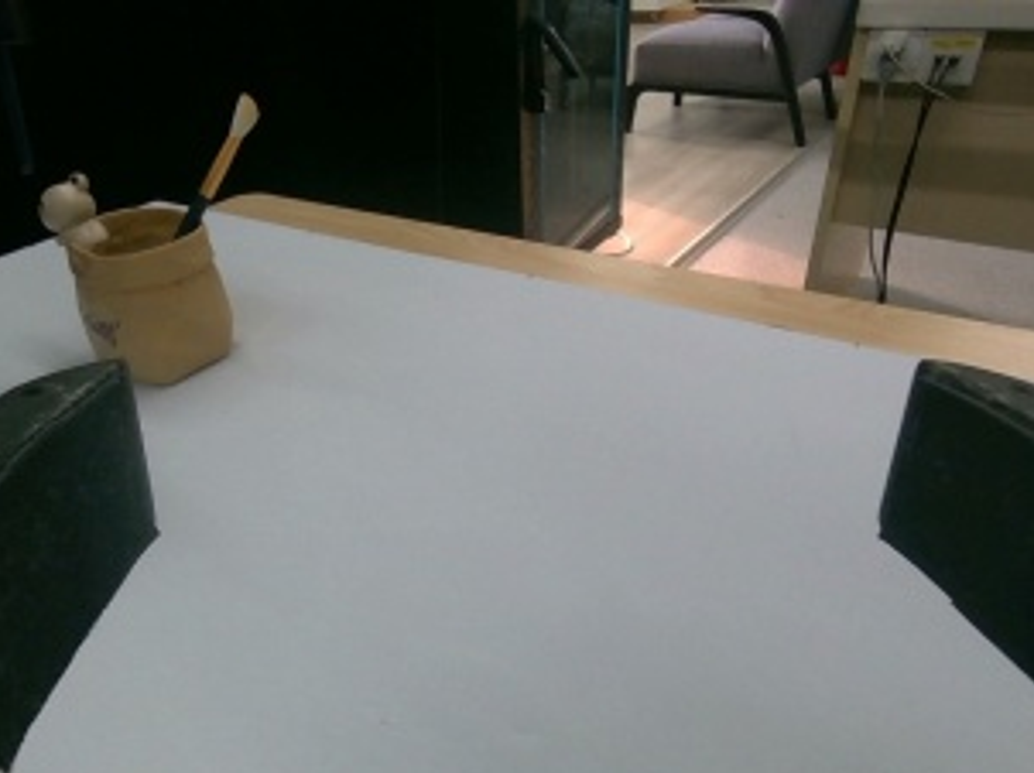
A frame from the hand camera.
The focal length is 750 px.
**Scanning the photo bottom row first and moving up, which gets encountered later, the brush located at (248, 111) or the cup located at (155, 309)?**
The brush.

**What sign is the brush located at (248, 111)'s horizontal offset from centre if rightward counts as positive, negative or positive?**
Negative.

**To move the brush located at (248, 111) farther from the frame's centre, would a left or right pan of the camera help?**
Right.

